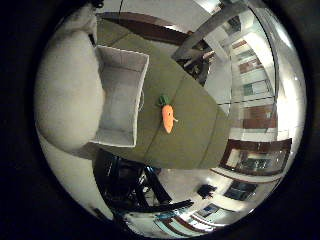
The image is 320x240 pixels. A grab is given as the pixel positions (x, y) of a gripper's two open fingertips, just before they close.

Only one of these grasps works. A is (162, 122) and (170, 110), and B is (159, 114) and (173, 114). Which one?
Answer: B

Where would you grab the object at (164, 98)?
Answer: [[159, 115], [173, 113]]

